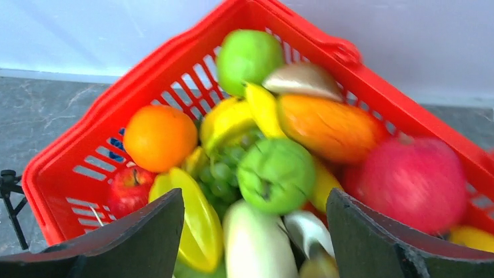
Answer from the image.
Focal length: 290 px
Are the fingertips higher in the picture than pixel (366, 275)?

Yes.

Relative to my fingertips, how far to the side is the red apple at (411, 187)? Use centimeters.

Probably 11.1 cm to the right.

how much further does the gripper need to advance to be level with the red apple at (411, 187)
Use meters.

Roughly 0.033 m ahead of the tips.

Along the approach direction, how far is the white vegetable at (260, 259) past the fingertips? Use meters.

0.007 m in the pointing direction.

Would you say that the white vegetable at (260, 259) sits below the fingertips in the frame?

Yes.

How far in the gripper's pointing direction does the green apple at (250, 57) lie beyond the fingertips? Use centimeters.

Roughly 18.8 cm ahead of the tips.

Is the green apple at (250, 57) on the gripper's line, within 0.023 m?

no

